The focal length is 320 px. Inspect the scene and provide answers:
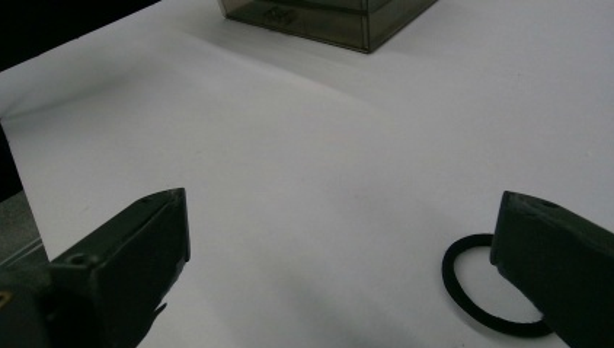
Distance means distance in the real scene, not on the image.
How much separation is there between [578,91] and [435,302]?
0.573 ft

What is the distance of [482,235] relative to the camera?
154 mm

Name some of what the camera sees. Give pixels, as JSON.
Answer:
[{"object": "black ring", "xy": [476, 290]}]

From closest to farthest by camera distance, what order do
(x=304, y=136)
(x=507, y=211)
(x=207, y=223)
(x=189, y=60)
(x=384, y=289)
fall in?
1. (x=507, y=211)
2. (x=384, y=289)
3. (x=207, y=223)
4. (x=304, y=136)
5. (x=189, y=60)

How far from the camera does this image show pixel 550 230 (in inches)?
2.56

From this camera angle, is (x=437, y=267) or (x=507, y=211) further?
(x=437, y=267)

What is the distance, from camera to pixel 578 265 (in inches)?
2.38

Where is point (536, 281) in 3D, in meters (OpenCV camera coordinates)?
(0.051, 0.024, 0.070)

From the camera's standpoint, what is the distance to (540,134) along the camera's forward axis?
0.613 ft

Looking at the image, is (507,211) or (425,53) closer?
(507,211)

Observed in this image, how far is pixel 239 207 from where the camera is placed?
200 mm

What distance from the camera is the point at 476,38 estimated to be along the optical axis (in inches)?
10.56

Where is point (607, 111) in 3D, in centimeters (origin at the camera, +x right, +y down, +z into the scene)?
(17.9, -3.7, 18.8)

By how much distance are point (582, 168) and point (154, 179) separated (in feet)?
0.880

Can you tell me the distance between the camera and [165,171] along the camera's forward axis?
0.239 meters

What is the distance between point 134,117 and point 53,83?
0.603 feet

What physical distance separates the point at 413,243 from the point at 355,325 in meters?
0.050

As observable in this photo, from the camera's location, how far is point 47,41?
0.492 m
